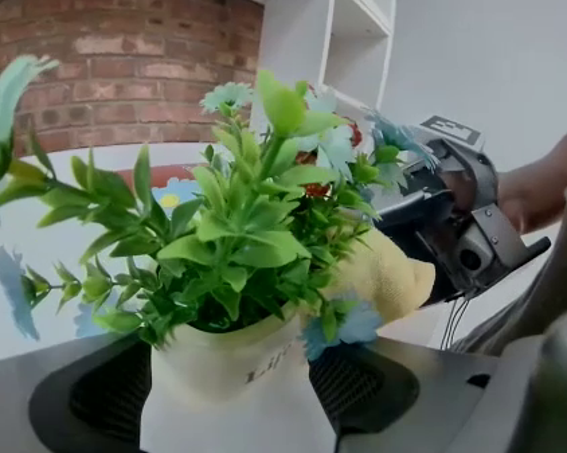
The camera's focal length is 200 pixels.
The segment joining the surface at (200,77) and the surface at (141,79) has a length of 168 mm.
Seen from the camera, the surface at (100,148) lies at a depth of 326 mm.
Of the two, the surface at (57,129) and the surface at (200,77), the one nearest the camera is the surface at (57,129).
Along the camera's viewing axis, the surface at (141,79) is 370 mm out.
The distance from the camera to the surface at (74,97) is 272 mm.
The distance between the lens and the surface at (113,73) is 313 mm.
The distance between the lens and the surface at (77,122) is 305 mm.
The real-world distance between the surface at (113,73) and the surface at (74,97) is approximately 115 mm.
